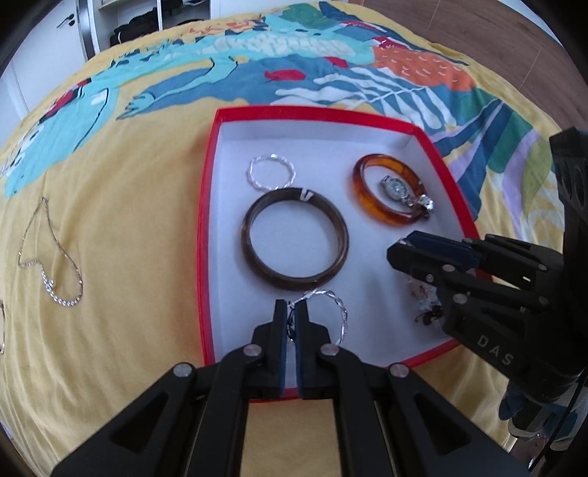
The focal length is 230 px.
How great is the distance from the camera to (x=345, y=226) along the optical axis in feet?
0.517

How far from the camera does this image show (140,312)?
0.122 m

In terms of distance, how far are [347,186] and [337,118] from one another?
0.068 meters

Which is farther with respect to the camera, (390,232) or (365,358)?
(390,232)

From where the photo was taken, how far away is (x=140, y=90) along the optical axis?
232 millimetres

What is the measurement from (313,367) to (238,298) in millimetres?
76

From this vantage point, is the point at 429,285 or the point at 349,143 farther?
the point at 349,143

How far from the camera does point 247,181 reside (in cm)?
17.2

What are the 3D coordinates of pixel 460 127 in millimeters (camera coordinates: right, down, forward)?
(287, -204, 260)

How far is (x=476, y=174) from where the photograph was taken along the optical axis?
0.214 meters

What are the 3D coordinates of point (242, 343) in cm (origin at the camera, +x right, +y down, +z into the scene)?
(-2.9, 5.7, 12.5)

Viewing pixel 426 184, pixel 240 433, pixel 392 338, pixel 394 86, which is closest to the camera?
pixel 240 433

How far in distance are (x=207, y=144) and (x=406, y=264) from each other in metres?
0.189

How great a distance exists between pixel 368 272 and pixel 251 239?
0.085 m

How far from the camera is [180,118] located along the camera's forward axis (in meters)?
0.196

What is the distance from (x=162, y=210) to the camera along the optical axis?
15.1 cm

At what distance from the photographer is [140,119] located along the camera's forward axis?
19.6 centimetres

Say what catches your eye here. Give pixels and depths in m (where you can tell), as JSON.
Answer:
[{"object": "twisted silver wire bangle", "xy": [332, 311]}, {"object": "fine silver chain", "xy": [47, 257]}, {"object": "yellow printed bedspread", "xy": [110, 220], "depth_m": 0.143}]
